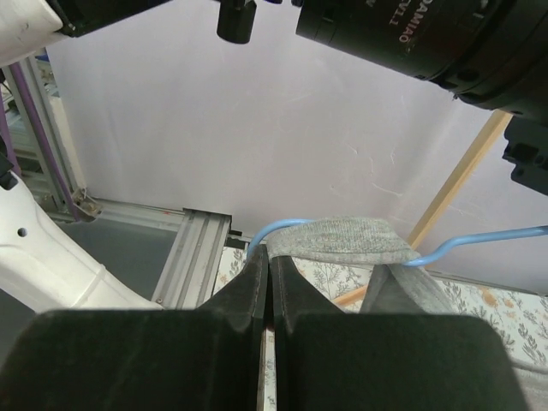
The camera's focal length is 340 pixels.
Question: Does the spot at <490, 223> fall at a range of less than 80 centimeters from the camera?
A: No
B: Yes
Answer: B

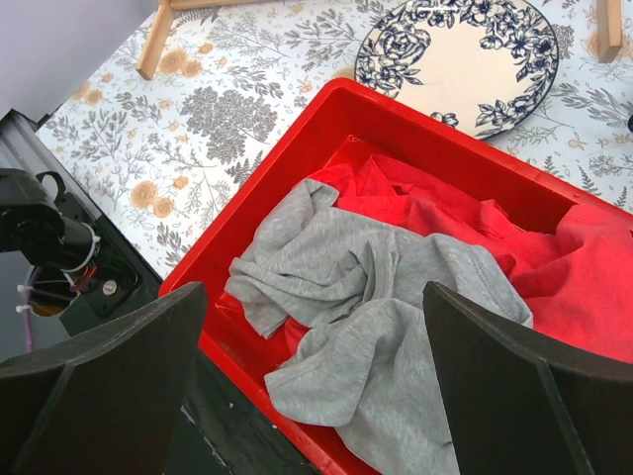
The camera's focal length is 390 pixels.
Question: Does the spot at <566, 240> fall at a range of less than 10 centimeters from the camera?
A: Yes
B: No
Answer: B

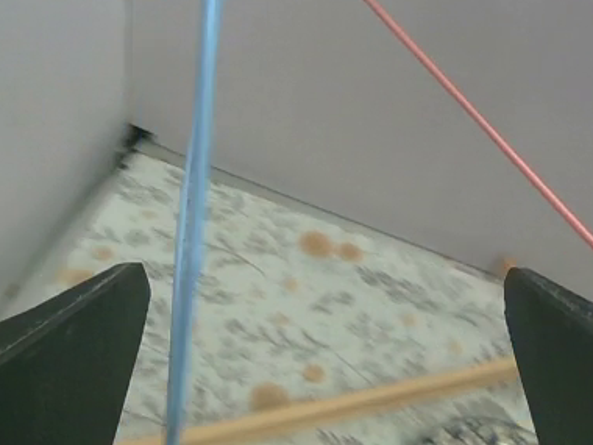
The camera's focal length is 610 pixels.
Question: Does the spot at <111, 96> fall at a range of less than 30 centimeters from the camera?
A: No
B: Yes
Answer: A

